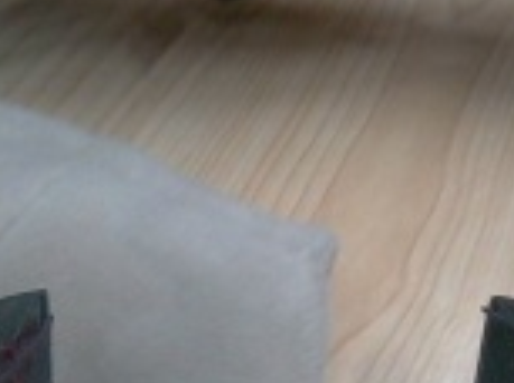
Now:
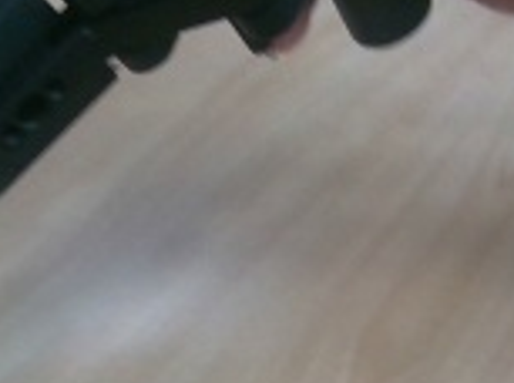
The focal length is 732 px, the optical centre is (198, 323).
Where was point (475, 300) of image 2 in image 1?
[457, 194]
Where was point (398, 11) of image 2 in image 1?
moved
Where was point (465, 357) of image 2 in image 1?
[461, 290]
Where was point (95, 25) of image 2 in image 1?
moved
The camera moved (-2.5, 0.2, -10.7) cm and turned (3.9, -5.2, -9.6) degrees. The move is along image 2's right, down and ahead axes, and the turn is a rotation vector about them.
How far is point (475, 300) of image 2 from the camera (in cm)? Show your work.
Match in image 1: (457, 194)
Lens distortion: small
With the camera's turn undone = (457, 194) rotated by (-3.9, 5.2, 9.6) degrees = (546, 293)
Disparity in x = 546 − 475 = 71 px
Pixels from centre = 546 − 198 = 348 px
Depth = (focal length × move right − pixels from centre × move ahead) ÷ disparity = (732 × (-2.5) − 348 × (-10.7)) ÷ 71 = (-1830 − (-3723.6)) ÷ 71 = 1893.6 ÷ 71 = 26.7 cm
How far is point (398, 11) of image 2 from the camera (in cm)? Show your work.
Match in image 1: it moved, so can't triangulate
Depth by eye ≈ 18.1 cm
